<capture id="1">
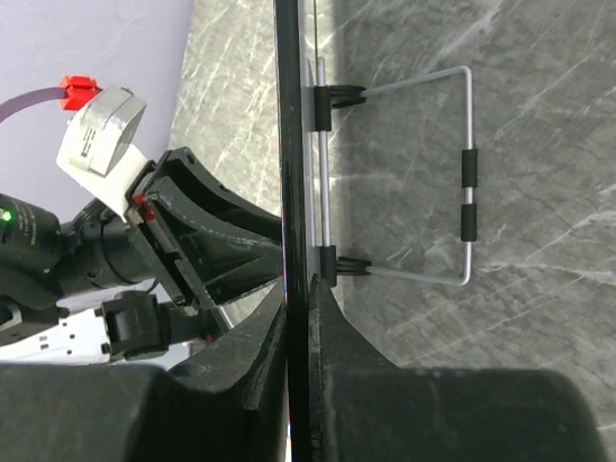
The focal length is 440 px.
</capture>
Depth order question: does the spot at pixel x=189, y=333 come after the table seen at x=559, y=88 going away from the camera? yes
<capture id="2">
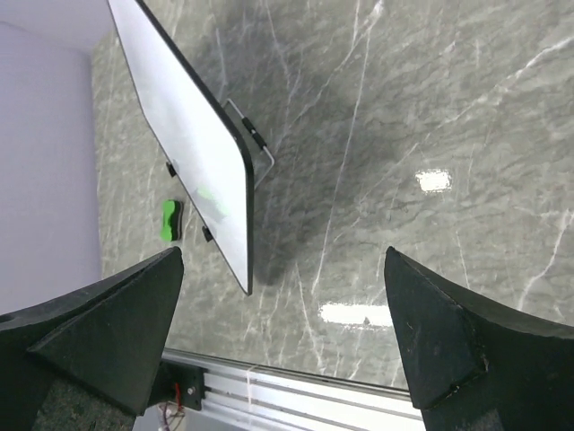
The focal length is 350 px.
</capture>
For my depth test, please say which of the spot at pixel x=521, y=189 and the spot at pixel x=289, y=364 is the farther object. the spot at pixel x=289, y=364
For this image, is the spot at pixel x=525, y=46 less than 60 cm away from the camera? yes
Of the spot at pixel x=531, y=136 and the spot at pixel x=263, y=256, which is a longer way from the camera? the spot at pixel x=263, y=256
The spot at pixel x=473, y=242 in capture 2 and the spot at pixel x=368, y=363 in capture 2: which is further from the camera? the spot at pixel x=368, y=363 in capture 2
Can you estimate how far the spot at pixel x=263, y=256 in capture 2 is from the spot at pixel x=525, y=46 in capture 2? approximately 38.6 cm
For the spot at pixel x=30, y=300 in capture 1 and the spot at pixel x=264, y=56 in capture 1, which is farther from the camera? the spot at pixel x=264, y=56 in capture 1
